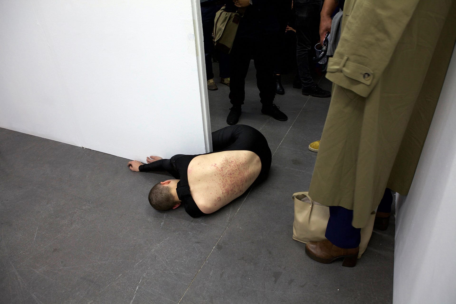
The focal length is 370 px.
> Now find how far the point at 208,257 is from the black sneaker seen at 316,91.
204.0cm
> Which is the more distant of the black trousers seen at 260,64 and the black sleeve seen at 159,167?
I'd go with the black trousers.
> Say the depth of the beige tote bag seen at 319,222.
It's roughly 173.2cm from the lens.
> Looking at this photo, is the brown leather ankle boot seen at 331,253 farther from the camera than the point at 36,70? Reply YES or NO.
NO.
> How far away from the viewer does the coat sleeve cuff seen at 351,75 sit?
Approximately 122.4cm.
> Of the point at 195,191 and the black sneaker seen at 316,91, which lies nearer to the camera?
The point at 195,191, it seems.
